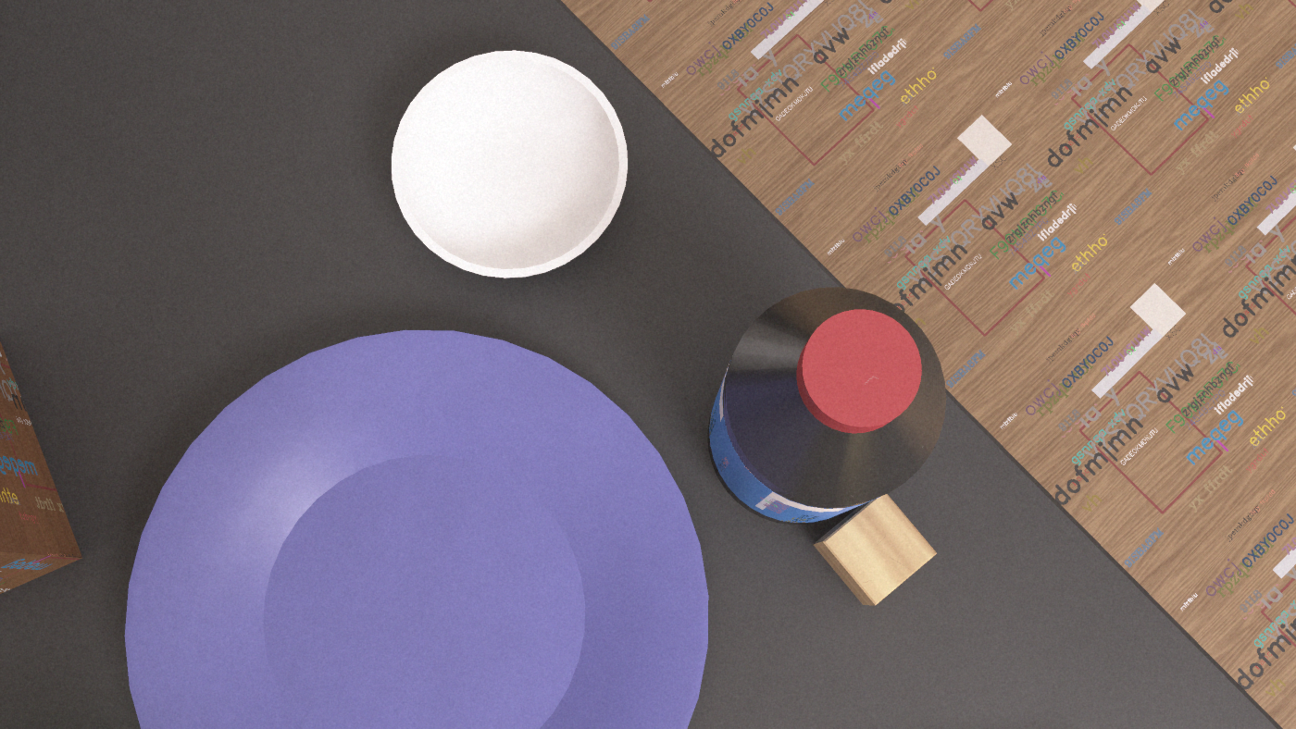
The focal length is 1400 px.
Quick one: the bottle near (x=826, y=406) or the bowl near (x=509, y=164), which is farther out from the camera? That's the bowl.
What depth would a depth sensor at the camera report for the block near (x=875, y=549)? It's 46.6 cm away.
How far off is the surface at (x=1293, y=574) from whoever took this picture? Approximately 135.5 cm.
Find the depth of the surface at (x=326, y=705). Looks like 47.9 cm.
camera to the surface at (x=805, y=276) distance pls That's 51.0 cm.
